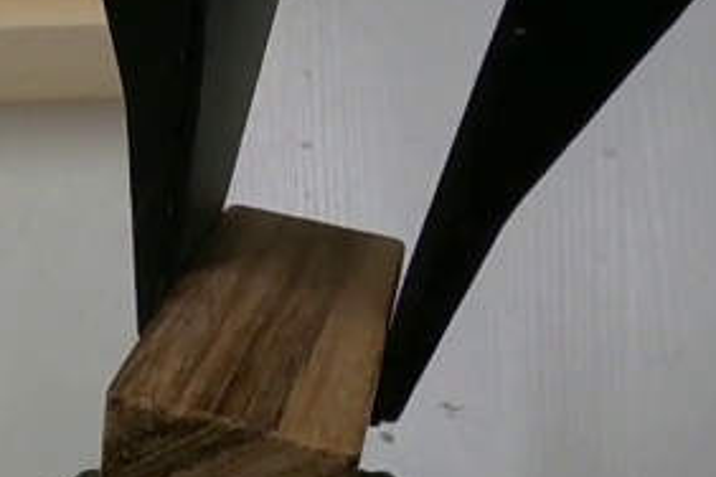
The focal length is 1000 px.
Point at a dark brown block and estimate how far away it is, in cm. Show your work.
Position in the image: (237, 419)
Endpoints: (118, 378), (364, 438)
Size in pixels = √((364 − 118)² + (438 − 378)²) = 253 px
Physical size ≈ 3.0 cm
Depth = focal length × physical size / size in pixels = 1000 × 3.0 / 253 = 11.9 cm
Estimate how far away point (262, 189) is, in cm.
42.3
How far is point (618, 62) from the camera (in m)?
0.104
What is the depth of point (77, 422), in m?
0.425
